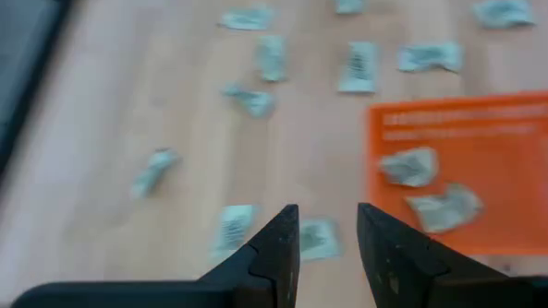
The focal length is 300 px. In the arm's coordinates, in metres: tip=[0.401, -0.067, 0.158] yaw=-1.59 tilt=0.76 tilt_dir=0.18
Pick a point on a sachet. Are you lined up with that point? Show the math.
Sachet: at (317, 240)
Spot straight below the gripper: (346, 253)
Gap right in the image ≈ -0.024 m
Gap up in the image ≈ 0.012 m
Image right, in the arm's axes = (cos(yaw), sin(yaw)) = (cos(-1.59), sin(-1.59)) = (-0.019, -1.000)
Image up, in the arm's axes = (-sin(yaw), cos(yaw)) = (1.000, -0.019)
Move = gap right × image right + gap up × image up = -0.024 × (-0.019, -1.000) + 0.012 × (1.000, -0.019) = (0.012, 0.024) m
New position = tip + move = (0.401, -0.067) + (0.012, 0.024) = (0.413, -0.043) m
Distance to move = √(0.012² + 0.024²) = 0.027 m
Lined up (within 0.02 m)? 0.027 ≥ 0.02, so no
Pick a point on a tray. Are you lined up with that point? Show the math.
Tray: at (481, 167)
Spot straight below the gripper: (346, 253)
Gap right in the image ≈ 0.119 m
Gap up in the image ≈ 0.067 m
Image right, in the arm's axes = (cos(yaw), sin(yaw)) = (cos(-1.59), sin(-1.59)) = (-0.019, -1.000)
Image up, in the arm's axes = (-sin(yaw), cos(yaw)) = (1.000, -0.019)
Move = gap right × image right + gap up × image up = 0.119 × (-0.019, -1.000) + 0.067 × (1.000, -0.019) = (0.065, -0.120) m
New position = tip + move = (0.401, -0.067) + (0.065, -0.120) = (0.466, -0.187) m
Distance to move = √(0.065² + (-0.120)²) = 0.136 m
Lined up (within 0.02 m)? 0.136 ≥ 0.02, so no
